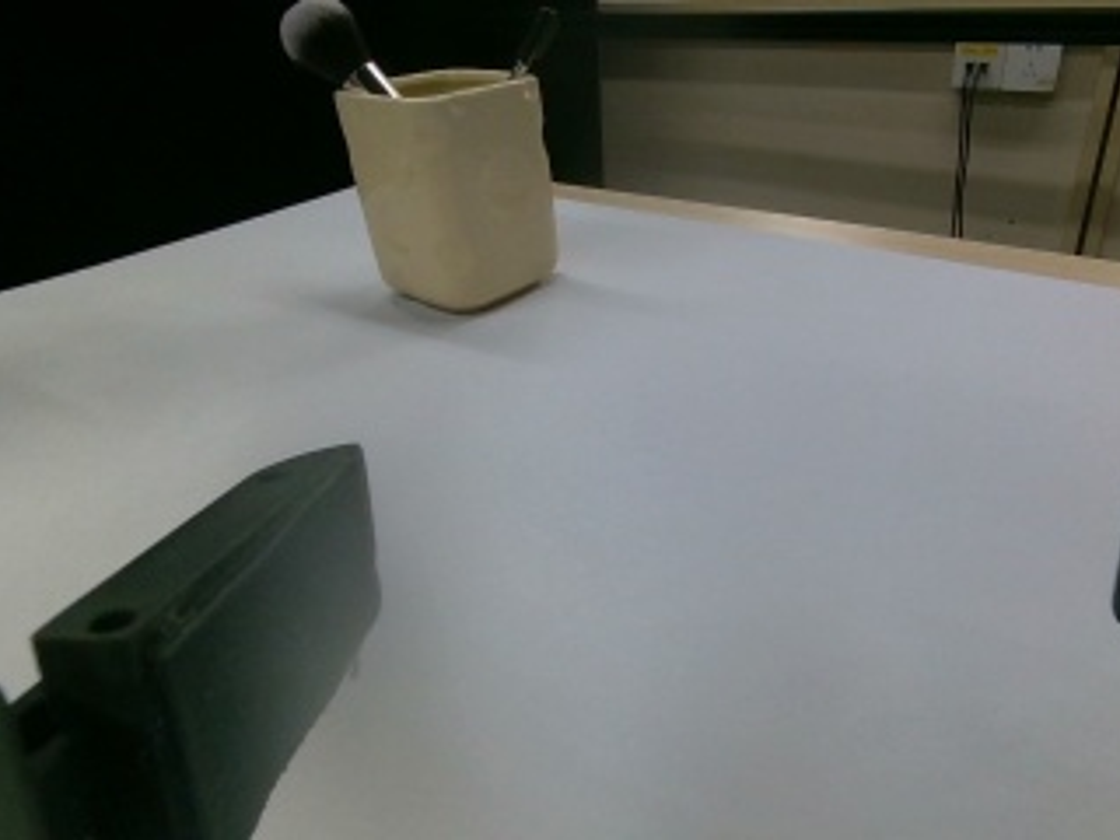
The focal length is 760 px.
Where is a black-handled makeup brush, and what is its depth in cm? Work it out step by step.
Position in the image: (334, 57)
Endpoints: (320, 76), (360, 36)
Size in the image = sqrt((360 - 320)^2 + (76 - 36)^2) = 57 px
Physical size ≈ 2.7 cm
Distance = focal length * physical size / size in the image = 760 * 2.7 / 57 = 36.0 cm
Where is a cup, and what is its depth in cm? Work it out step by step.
Position in the image: (449, 169)
Endpoints: (363, 206), (546, 175)
Size in the image = sqrt((546 - 363)^2 + (206 - 175)^2) = 186 px
Physical size ≈ 9.5 cm
Distance = focal length * physical size / size in the image = 760 * 9.5 / 186 = 38.8 cm
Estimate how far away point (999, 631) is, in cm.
20.4
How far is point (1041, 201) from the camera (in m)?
1.382
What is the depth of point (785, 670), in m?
0.198
